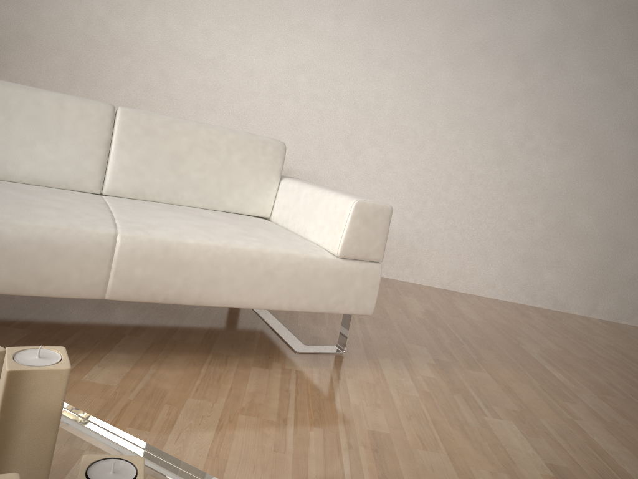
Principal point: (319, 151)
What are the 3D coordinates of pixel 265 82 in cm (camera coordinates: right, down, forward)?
(-36, -47, 364)

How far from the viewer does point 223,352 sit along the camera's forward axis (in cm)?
179

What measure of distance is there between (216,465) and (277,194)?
129 centimetres

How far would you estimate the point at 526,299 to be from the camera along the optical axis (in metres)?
3.67

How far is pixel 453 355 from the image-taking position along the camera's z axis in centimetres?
225

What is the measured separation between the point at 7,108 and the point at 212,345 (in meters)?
1.09

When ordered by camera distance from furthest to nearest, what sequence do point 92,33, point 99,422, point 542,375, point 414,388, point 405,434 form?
point 92,33
point 542,375
point 414,388
point 405,434
point 99,422

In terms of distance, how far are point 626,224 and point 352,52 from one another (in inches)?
86.2

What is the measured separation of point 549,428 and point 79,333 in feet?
4.90

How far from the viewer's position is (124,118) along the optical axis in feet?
6.93

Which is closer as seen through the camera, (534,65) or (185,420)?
(185,420)

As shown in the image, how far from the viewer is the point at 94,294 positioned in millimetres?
1479

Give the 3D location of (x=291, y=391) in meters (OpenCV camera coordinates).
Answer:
(-0.08, 0.70, 1.59)

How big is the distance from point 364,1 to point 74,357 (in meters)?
2.84

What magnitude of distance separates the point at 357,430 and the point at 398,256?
7.39 feet

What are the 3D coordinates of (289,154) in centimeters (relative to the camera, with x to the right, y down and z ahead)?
(-20, 1, 364)

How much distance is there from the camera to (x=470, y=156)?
3672 mm

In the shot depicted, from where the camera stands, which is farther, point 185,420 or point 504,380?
point 504,380

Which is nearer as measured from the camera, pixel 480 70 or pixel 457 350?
pixel 457 350

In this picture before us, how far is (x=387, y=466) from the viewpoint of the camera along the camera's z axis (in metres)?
1.29

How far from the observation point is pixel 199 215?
1.96 m

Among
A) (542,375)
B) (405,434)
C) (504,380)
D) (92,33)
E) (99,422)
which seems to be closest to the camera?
(99,422)

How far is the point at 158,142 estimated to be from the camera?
2145 millimetres
